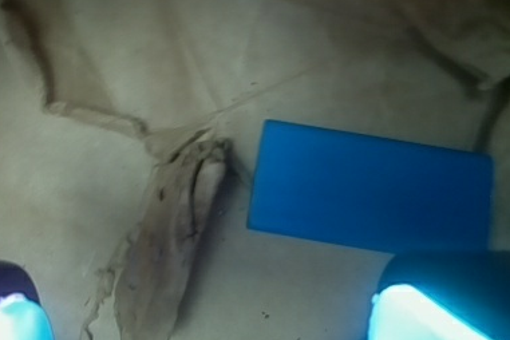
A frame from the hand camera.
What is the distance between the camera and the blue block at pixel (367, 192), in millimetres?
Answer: 111 millimetres
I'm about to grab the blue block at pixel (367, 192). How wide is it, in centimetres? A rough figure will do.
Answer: 3 centimetres
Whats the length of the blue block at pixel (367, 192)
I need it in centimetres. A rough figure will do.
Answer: 6 centimetres
